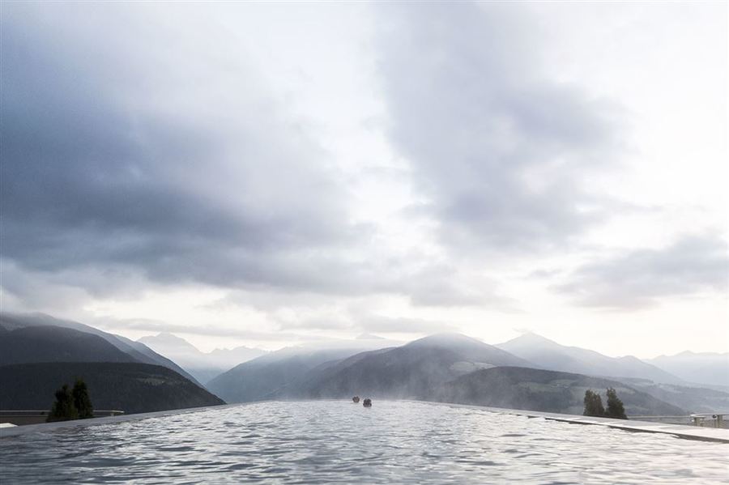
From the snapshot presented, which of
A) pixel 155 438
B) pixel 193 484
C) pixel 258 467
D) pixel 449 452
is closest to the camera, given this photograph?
pixel 193 484

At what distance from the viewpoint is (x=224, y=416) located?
38438 millimetres

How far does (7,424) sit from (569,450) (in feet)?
71.4

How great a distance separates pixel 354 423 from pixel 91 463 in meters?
19.1

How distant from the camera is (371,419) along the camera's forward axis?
118 feet

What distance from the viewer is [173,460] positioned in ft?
50.2

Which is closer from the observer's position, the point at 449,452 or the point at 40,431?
the point at 449,452

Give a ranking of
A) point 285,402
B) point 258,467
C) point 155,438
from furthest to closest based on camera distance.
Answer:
point 285,402, point 155,438, point 258,467

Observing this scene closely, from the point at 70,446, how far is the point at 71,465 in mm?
4931

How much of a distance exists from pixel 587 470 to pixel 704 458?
3825mm

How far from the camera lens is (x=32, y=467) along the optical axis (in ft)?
43.6

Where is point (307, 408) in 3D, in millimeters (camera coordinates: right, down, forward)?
(-5181, 15066, 55250)

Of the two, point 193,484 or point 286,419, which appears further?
point 286,419

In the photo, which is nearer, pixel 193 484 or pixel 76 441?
pixel 193 484

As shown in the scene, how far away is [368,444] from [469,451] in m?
3.90

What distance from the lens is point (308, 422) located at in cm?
3384

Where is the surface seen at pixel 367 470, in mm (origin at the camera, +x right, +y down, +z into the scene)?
(62, 4994, 13312)

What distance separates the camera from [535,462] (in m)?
14.6

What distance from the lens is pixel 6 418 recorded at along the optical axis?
1265 inches

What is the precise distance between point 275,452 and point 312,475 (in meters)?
5.40

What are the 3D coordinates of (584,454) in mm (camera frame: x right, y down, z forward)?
(5869, 5663, 16250)

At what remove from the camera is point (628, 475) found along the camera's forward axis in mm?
12195

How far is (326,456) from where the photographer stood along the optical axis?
641 inches
